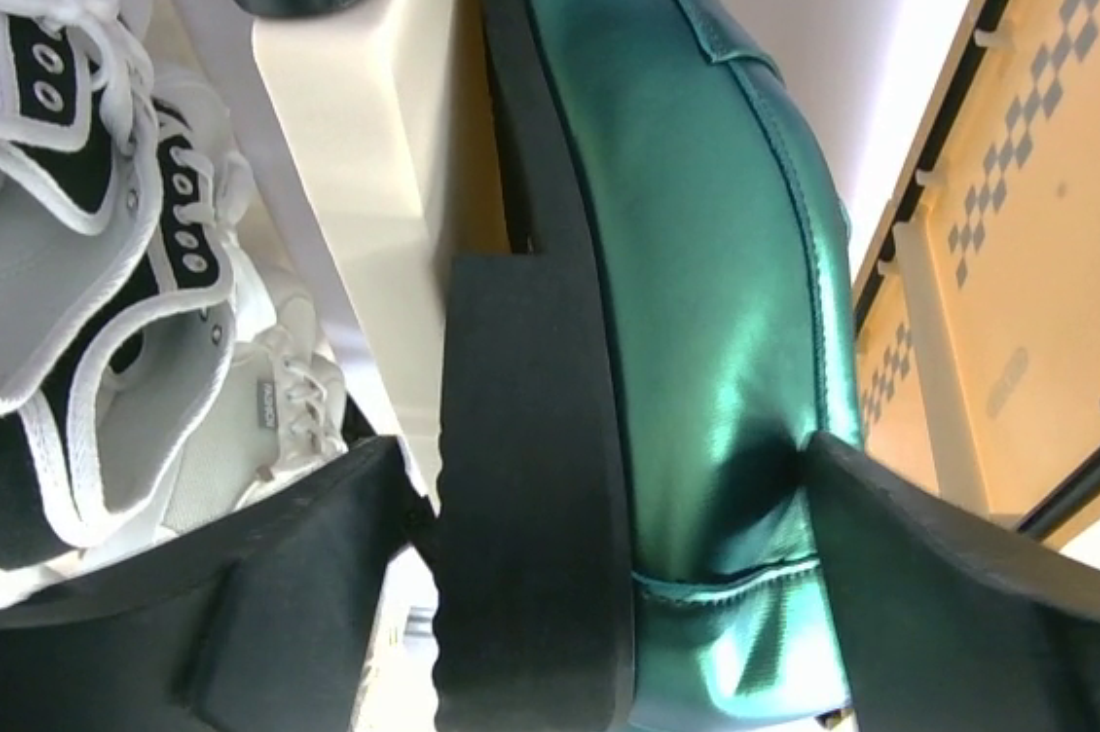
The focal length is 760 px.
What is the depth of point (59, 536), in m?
0.230
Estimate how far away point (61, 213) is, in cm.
22.0
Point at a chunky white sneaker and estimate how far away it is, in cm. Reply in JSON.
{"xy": [59, 117], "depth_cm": 21.3}
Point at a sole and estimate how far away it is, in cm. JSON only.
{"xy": [534, 672], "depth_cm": 12.8}
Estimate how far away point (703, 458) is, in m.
0.137
